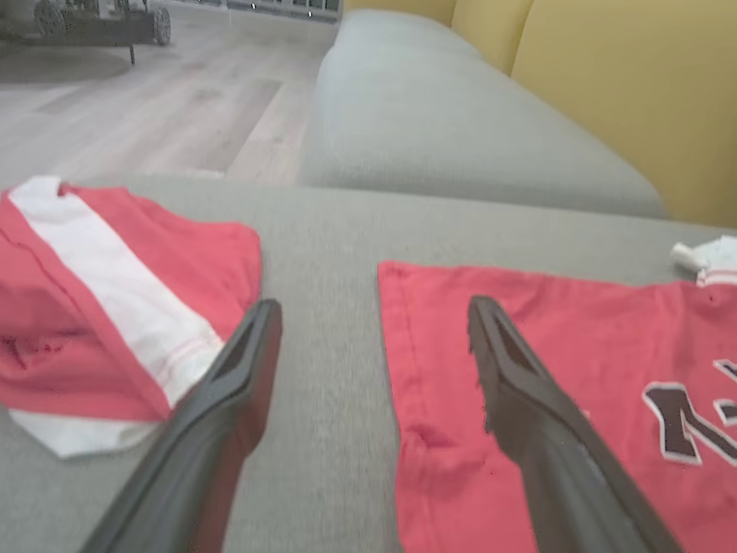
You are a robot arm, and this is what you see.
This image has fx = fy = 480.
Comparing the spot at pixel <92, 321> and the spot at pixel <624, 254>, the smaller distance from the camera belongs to the spot at pixel <92, 321>.
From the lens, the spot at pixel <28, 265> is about 244 mm away.
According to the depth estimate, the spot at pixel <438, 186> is 662 mm from the camera.
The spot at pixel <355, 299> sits 322 mm from the camera.
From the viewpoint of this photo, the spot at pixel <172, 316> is 229 mm away.
